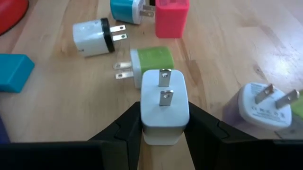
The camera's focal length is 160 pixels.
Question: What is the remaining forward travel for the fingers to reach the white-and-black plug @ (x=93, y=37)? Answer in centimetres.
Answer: 5.5

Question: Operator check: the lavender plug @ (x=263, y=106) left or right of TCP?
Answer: right

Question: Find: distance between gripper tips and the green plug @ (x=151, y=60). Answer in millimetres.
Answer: 42

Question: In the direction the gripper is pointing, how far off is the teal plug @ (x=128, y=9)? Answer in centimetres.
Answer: 9.6

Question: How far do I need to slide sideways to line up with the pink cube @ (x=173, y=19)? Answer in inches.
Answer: right 0.5

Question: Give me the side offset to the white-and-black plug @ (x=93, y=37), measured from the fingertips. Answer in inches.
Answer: left 2.6

